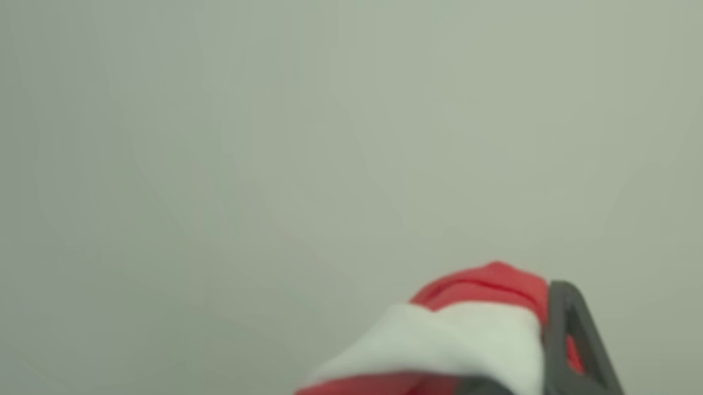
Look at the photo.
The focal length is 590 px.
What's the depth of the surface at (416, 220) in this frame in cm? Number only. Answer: 54.6
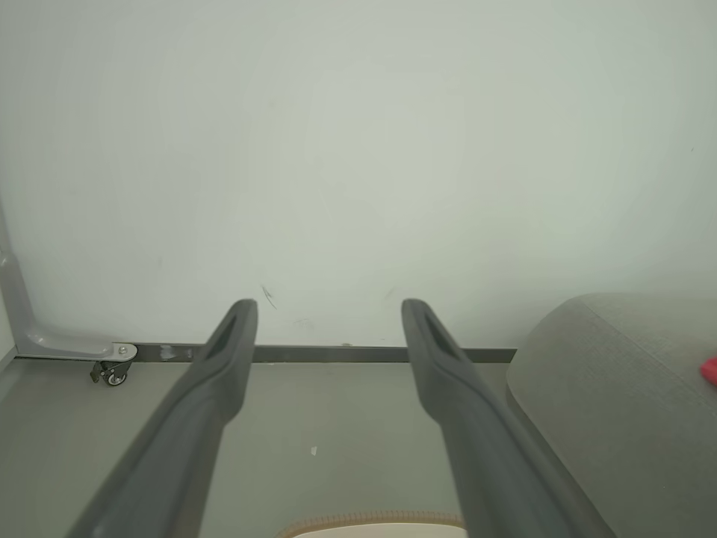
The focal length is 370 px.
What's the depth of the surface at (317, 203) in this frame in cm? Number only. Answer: 66.0
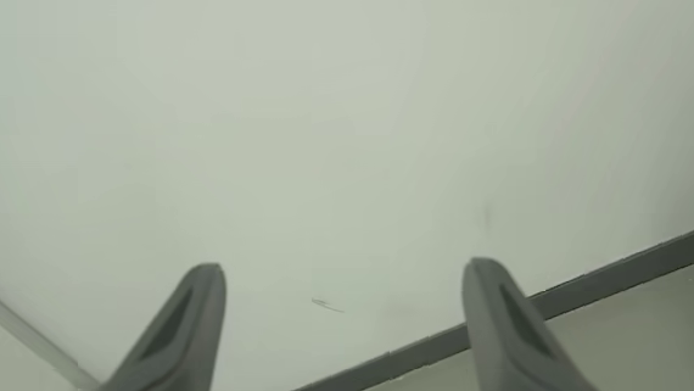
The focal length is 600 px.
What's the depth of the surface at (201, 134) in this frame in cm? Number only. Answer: 71.8
